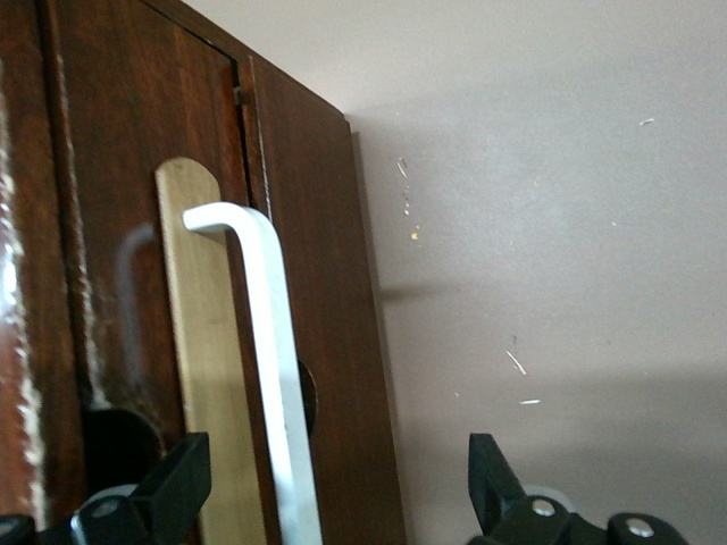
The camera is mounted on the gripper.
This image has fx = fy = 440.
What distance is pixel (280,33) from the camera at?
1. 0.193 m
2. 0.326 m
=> 2
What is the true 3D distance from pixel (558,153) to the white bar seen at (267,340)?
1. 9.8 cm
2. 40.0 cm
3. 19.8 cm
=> 3
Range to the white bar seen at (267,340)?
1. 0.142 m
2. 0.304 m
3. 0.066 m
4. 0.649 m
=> 1
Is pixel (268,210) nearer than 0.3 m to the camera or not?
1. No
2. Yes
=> 2
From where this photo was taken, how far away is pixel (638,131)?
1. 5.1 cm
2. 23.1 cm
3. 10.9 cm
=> 2
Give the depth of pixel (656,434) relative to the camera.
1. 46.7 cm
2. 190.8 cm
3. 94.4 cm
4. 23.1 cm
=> 4
